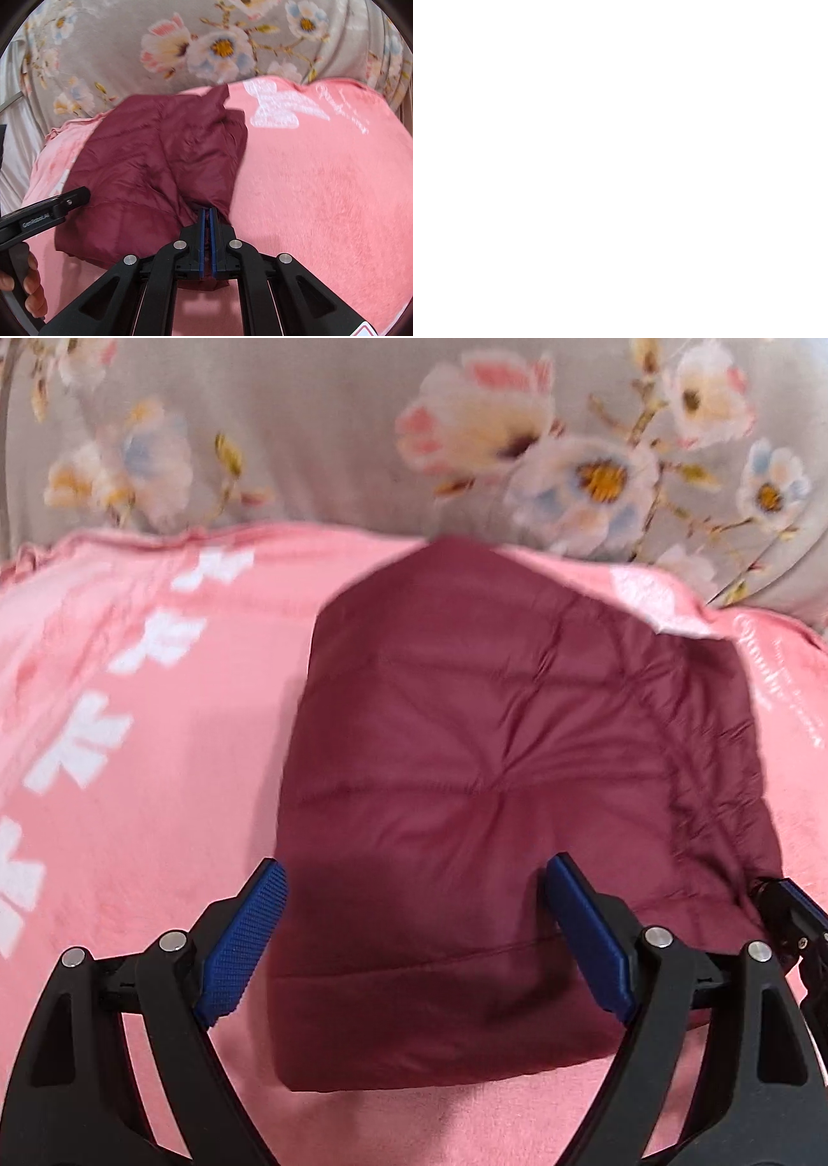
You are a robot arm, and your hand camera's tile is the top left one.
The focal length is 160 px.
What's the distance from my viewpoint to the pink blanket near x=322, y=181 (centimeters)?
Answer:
18 cm.
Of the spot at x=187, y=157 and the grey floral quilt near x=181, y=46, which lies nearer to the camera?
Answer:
The spot at x=187, y=157.
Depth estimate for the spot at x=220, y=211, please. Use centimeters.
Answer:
12 cm.
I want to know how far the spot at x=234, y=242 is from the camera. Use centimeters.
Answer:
8 cm.
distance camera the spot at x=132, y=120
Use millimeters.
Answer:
207 mm.
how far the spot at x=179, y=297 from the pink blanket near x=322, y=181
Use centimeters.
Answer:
23 cm.
